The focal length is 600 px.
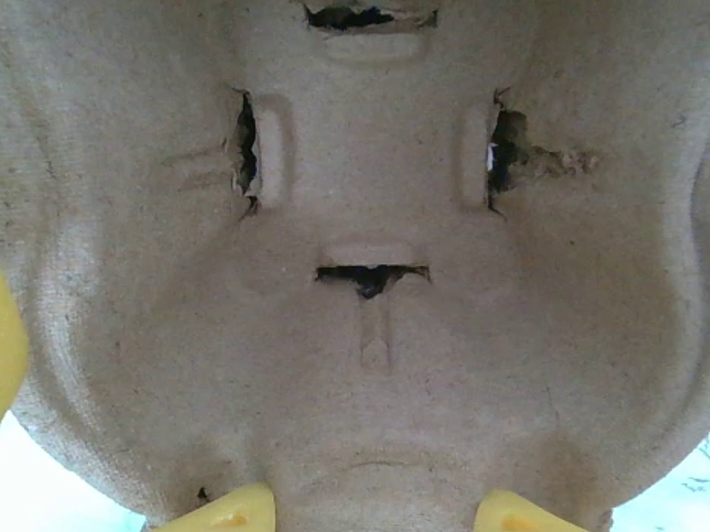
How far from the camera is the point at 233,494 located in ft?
0.28

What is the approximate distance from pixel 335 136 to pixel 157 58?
0.109 feet

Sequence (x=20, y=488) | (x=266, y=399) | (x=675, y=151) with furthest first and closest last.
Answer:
1. (x=20, y=488)
2. (x=266, y=399)
3. (x=675, y=151)

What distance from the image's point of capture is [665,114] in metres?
0.08

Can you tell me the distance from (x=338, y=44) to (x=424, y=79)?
0.02m

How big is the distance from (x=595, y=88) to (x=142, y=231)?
7.0cm

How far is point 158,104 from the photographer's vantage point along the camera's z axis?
91 mm

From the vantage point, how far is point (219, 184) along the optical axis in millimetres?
106

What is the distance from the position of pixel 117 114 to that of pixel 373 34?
45 millimetres

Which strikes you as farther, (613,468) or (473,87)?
(473,87)

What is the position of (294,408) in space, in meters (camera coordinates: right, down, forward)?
(-0.010, 0.023, 0.095)

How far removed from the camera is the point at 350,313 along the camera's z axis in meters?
0.11

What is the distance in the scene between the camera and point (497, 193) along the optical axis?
11.2cm

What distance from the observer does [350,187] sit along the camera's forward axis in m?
0.11

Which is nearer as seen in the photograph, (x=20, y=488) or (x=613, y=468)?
(x=613, y=468)

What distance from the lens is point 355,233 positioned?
0.11m

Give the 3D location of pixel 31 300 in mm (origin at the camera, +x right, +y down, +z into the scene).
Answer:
(-41, 4, 76)

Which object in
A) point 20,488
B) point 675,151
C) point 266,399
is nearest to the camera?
point 675,151

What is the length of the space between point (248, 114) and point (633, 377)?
0.08 meters

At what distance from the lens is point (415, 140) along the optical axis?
11.1 cm

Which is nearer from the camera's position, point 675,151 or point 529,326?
point 675,151

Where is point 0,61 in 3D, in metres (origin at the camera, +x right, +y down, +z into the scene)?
(-0.041, -0.023, 0.070)

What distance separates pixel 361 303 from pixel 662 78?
5.9 centimetres
